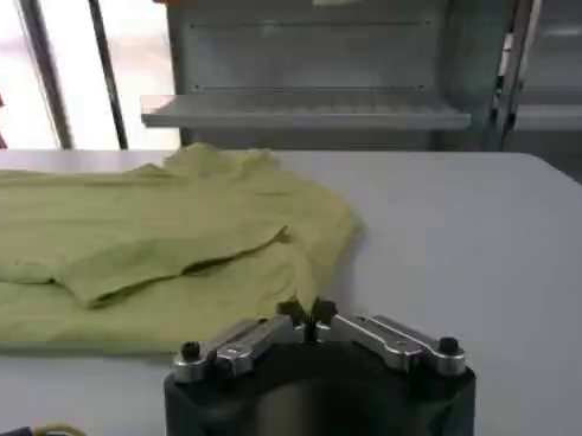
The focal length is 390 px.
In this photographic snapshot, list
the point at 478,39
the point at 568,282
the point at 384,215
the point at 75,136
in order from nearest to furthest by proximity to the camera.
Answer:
the point at 568,282 < the point at 384,215 < the point at 478,39 < the point at 75,136

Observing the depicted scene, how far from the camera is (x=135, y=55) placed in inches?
63.06

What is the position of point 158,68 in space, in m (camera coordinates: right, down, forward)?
(-0.538, -0.606, 1.603)

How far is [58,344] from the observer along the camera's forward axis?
22.7 centimetres

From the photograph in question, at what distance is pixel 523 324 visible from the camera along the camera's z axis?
0.772 ft

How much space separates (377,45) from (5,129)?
1760 mm

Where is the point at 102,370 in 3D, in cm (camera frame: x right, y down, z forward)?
(-10.2, 8.2, 21.1)

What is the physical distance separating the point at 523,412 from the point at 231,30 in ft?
4.602

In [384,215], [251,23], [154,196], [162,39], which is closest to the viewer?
[384,215]

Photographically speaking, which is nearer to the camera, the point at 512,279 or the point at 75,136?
the point at 512,279

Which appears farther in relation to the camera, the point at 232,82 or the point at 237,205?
the point at 232,82

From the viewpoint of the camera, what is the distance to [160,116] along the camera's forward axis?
3.707ft

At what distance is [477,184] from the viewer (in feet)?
1.443

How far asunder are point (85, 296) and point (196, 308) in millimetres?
76

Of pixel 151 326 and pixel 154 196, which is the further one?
pixel 154 196

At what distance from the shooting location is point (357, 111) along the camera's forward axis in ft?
3.618

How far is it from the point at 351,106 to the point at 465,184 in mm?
774

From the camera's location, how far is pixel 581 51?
49.80 inches

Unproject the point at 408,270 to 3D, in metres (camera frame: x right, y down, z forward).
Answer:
(0.087, 0.039, 0.290)

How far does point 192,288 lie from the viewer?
274 millimetres

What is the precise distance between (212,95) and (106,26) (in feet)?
2.077

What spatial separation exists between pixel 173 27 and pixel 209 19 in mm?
133

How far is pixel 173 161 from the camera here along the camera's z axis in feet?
1.663
